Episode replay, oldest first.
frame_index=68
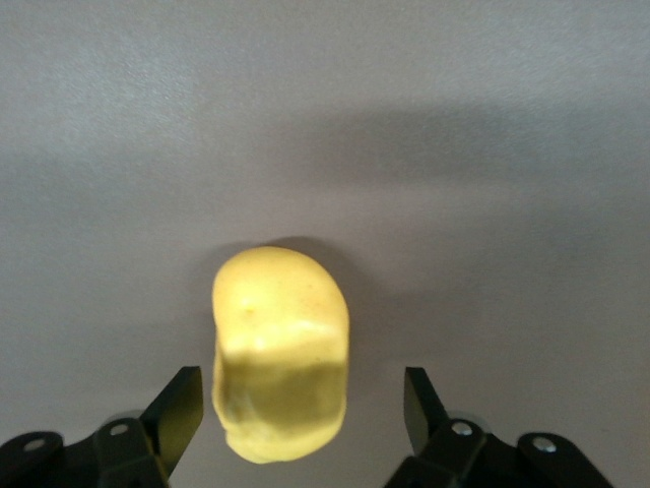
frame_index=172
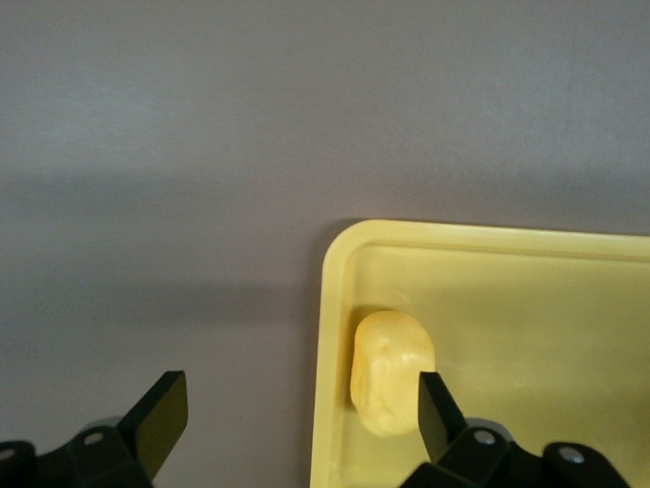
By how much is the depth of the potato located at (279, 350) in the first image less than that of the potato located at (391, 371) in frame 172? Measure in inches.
4.7 inches
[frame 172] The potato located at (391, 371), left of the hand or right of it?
Right
